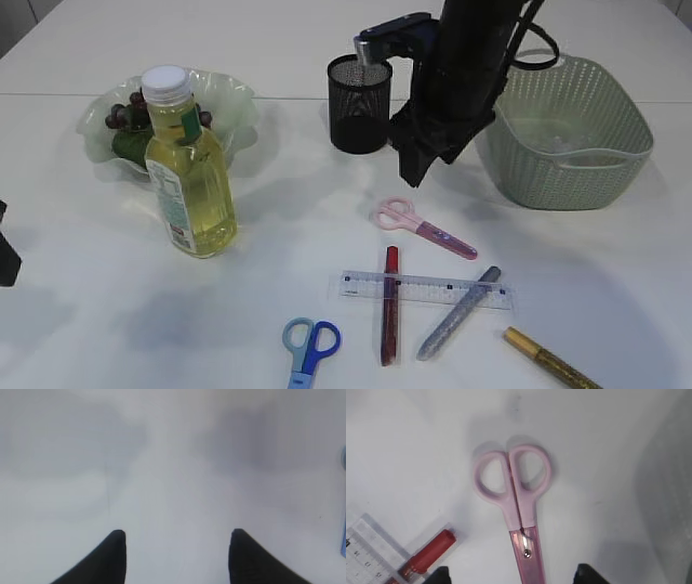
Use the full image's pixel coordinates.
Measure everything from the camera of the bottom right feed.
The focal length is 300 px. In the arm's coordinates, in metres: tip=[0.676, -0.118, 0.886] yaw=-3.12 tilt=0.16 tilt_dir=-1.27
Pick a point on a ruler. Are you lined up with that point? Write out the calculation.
Ruler: at (358, 558)
Spot straight below the gripper: (513, 513)
Error right in the image: about -0.103 m
Error up in the image: about -0.028 m
Image right, in the arm's axes = (cos(yaw), sin(yaw)) = (cos(-3.12), sin(-3.12)) = (-1.000, -0.022)
Image up, in the arm's axes = (-sin(yaw), cos(yaw)) = (0.022, -1.000)
Move = error right * image right + error up * image up = -0.103 * (-1.000, -0.022) + (-0.028) * (0.022, -1.000) = (0.102, 0.030) m
Target = tip + move = (0.676, -0.118) + (0.102, 0.030) = (0.778, -0.088) m
Distance to move = sqrt(0.102^2 + 0.030^2) = 0.106 m
Lined up (within 0.02 m)? 0.106 >= 0.02, so no
